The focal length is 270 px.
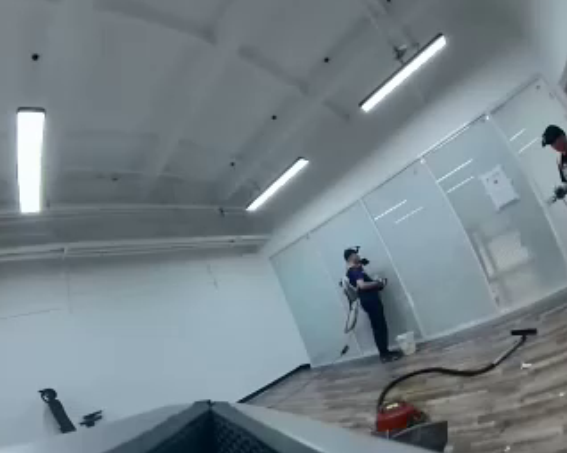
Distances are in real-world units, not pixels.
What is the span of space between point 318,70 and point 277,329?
4410 millimetres

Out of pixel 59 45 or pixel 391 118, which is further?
pixel 391 118

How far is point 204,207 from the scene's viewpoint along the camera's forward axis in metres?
3.94

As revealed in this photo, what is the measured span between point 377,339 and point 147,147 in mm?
4429

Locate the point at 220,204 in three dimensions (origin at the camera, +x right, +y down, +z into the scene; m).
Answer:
(-1.189, -0.448, 5.094)

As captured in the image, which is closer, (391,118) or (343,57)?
(343,57)

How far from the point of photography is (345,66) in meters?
3.49

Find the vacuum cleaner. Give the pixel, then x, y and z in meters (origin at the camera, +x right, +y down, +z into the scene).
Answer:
(407,416), at (0.677, 0.901, 1.144)

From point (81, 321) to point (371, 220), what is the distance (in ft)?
15.13

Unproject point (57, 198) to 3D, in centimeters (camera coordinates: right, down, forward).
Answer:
(-328.3, -56.4, 314.2)

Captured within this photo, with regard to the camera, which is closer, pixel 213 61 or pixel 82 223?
pixel 213 61

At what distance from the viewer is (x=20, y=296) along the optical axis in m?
2.30

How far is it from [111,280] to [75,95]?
255.8 centimetres

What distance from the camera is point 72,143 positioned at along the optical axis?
2655 mm

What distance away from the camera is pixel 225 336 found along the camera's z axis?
13.770 feet

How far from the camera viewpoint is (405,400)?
215.1 cm

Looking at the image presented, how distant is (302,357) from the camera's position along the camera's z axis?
201.80 inches

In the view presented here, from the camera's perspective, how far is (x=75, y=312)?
2.74 m
